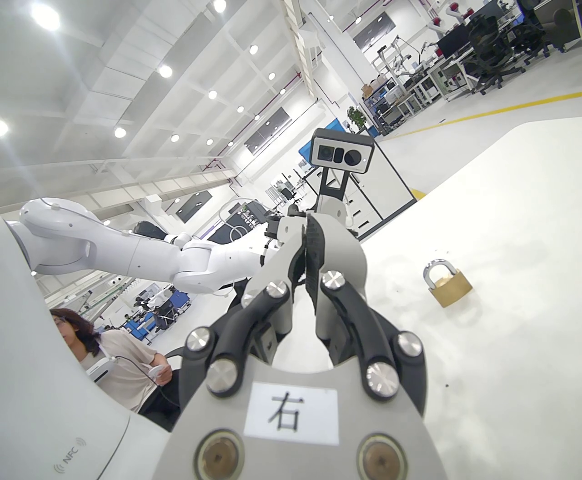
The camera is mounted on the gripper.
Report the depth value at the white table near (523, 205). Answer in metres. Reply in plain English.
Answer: Seen from the camera, the white table near (523, 205) lies at a depth of 0.299 metres.
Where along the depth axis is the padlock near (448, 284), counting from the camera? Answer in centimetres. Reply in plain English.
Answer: The estimated depth of the padlock near (448, 284) from the camera is 27.7 centimetres.
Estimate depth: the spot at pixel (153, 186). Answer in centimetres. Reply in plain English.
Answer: The spot at pixel (153, 186) is at a depth of 537.8 centimetres.
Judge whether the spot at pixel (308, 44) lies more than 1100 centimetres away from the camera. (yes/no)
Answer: no
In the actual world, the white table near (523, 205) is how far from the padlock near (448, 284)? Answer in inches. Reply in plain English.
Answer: The distance of the white table near (523, 205) from the padlock near (448, 284) is about 6.7 inches.
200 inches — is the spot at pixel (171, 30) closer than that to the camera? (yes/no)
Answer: yes
